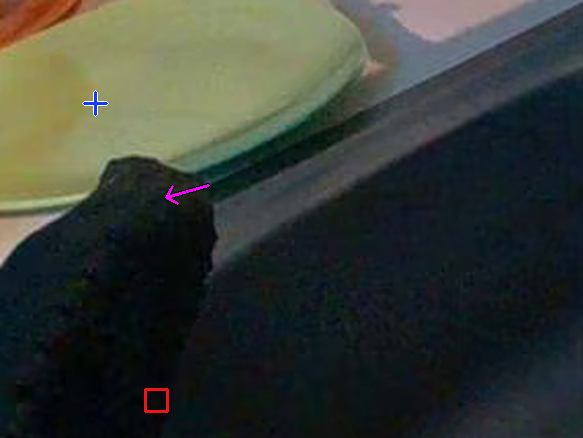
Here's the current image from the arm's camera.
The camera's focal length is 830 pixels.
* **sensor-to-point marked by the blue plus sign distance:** 44.0 cm
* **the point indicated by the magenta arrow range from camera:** 9.3 cm
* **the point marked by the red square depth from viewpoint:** 8.5 cm
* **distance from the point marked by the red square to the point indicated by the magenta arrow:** 2.1 cm
